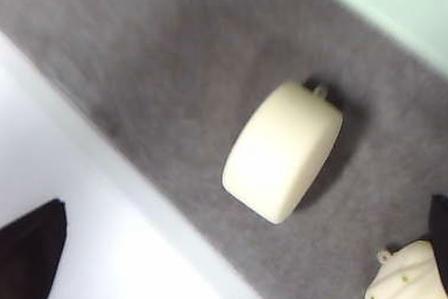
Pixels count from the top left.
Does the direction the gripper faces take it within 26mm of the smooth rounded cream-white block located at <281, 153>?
no
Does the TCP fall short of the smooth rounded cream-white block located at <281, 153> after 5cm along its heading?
yes
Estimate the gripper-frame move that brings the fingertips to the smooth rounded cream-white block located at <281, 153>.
14mm right, then 38mm down, then 100mm forward
